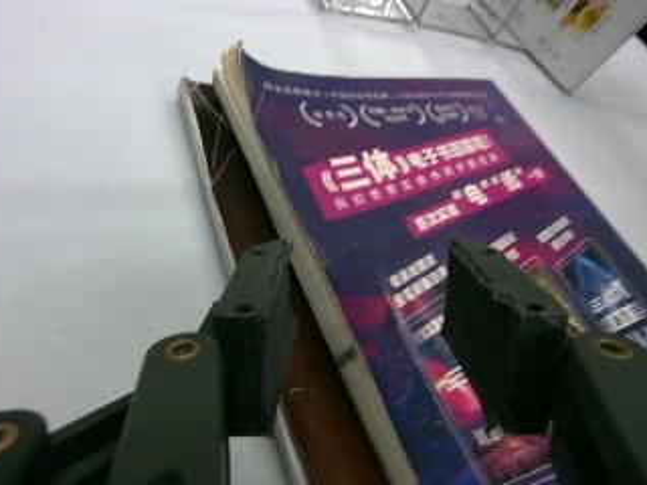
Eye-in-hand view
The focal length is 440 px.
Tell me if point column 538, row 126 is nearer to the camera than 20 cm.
no

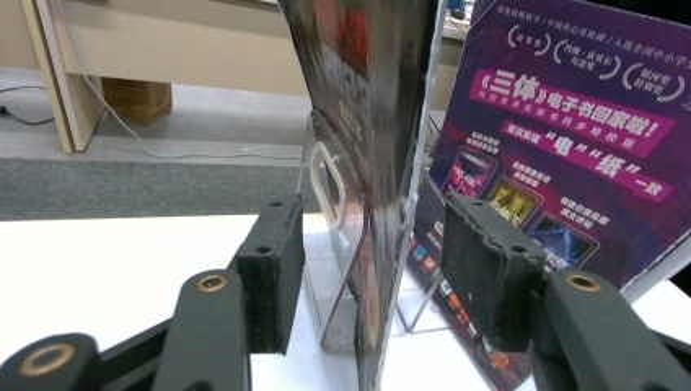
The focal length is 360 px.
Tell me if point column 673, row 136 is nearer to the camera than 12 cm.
no

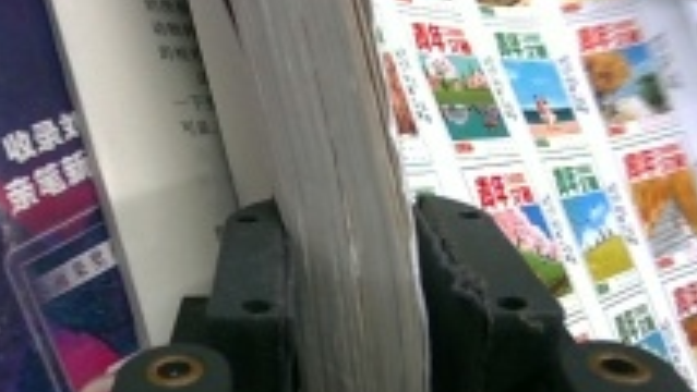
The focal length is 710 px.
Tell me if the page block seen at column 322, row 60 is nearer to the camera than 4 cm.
no

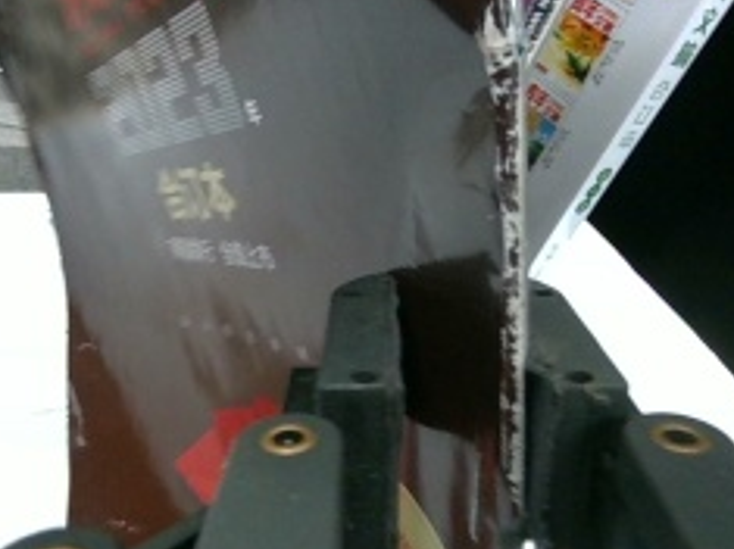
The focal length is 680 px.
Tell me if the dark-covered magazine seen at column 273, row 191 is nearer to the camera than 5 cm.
no

